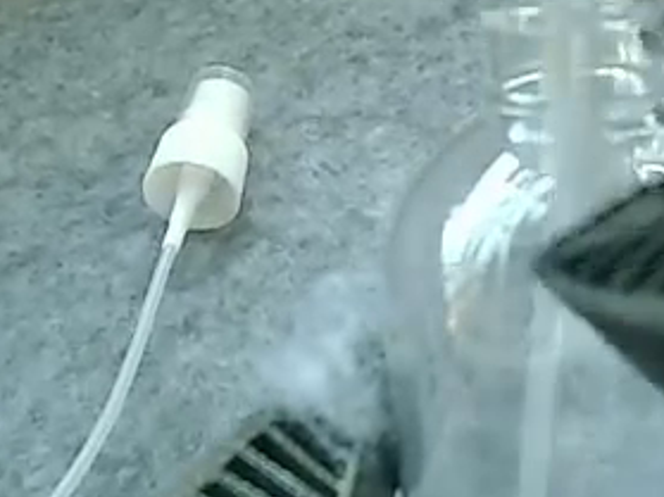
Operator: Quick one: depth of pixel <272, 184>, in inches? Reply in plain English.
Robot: The camera is separated from pixel <272, 184> by 10.8 inches.
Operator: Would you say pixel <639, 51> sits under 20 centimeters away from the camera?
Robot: Yes.
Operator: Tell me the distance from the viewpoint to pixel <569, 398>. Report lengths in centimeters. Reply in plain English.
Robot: The depth of pixel <569, 398> is 9.4 centimeters.
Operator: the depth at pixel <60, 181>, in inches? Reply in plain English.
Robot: In this image, the depth of pixel <60, 181> is roughly 11.5 inches.
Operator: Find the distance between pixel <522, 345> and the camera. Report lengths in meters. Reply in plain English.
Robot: Looking through the camera, pixel <522, 345> is about 0.094 meters away.
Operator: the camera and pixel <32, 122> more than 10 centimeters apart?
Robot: Yes.
